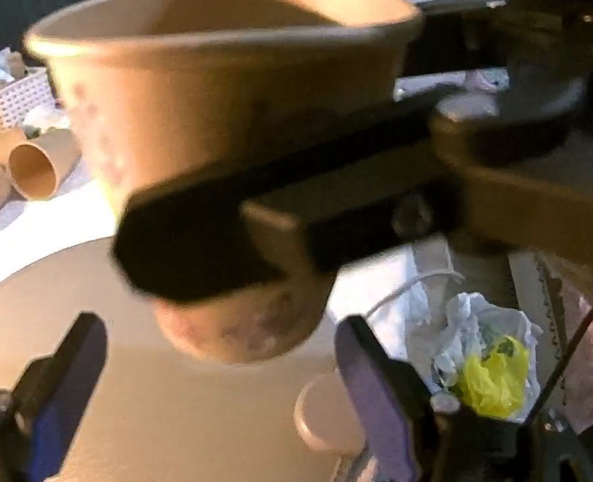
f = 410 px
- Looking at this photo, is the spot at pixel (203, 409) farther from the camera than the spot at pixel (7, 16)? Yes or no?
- No
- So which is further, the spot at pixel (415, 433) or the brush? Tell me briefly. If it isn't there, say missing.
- missing
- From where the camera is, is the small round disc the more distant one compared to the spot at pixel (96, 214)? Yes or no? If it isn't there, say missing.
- No
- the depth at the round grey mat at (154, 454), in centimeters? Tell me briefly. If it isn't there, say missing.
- 19.5 centimeters.
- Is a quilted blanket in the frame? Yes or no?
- No
